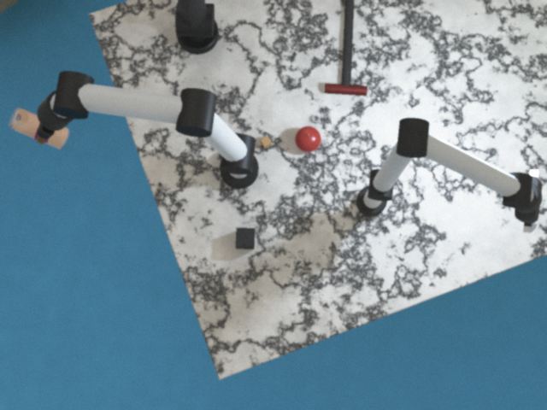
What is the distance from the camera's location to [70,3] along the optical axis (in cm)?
300.4

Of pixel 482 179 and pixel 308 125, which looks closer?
pixel 482 179

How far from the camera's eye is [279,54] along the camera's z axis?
90.49 inches

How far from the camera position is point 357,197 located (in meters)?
2.188

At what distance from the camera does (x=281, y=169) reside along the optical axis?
7.325 ft

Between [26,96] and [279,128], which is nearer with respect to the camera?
[279,128]

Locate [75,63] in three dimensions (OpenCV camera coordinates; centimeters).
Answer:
(-67.7, -48.4, 295.9)

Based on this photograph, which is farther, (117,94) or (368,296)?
(368,296)

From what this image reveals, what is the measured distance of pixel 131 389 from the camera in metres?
2.736

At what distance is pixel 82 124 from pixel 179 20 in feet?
2.863

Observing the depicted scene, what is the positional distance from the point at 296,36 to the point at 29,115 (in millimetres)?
733

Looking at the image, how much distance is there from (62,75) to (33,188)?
111.4 cm

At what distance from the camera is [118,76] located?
7.471 ft

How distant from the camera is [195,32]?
7.181 ft

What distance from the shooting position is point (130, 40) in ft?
7.541

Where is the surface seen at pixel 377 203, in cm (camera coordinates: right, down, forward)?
(25.6, -0.3, 213.0)

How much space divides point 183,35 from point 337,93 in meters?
0.425
